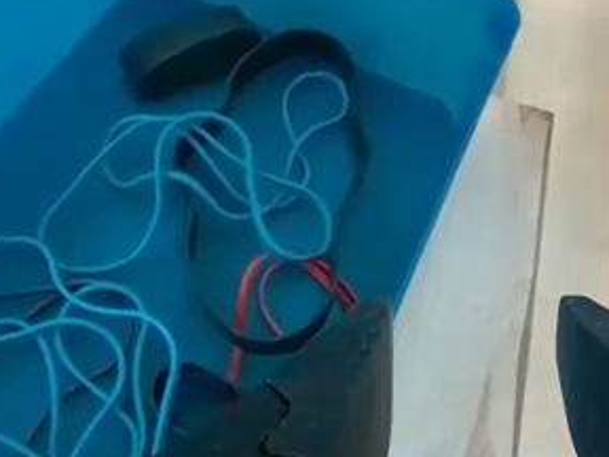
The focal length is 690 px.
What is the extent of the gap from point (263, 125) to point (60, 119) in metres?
0.08

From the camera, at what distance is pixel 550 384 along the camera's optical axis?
0.25 metres

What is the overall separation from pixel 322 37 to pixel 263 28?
3.1 cm

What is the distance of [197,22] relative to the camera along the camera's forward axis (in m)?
0.30

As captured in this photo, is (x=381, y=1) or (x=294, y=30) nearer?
(x=381, y=1)

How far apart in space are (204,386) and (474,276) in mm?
111

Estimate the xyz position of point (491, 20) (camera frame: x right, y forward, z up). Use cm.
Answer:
(7.4, 26.0, 8.2)

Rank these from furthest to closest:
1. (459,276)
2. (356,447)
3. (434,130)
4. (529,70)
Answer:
(529,70) > (434,130) > (459,276) > (356,447)

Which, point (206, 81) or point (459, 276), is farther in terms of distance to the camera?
point (206, 81)

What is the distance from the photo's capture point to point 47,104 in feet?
0.97

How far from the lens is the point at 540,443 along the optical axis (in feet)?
0.79

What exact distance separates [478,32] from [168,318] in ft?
0.53

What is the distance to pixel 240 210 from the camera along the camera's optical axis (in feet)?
0.91

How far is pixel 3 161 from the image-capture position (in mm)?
284

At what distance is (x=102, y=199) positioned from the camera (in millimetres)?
278

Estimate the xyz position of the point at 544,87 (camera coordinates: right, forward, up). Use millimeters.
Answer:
(116, 316, 68)

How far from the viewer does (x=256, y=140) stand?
11.52 inches

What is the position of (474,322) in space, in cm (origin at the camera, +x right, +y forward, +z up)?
(6.6, 26.1, -3.7)

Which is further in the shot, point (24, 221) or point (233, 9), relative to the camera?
point (233, 9)

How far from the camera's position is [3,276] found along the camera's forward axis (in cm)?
26.3

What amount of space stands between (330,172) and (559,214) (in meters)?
0.10

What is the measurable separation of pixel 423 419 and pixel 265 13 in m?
0.19

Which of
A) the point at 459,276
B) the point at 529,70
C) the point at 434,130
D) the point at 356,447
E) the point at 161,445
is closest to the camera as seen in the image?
the point at 356,447
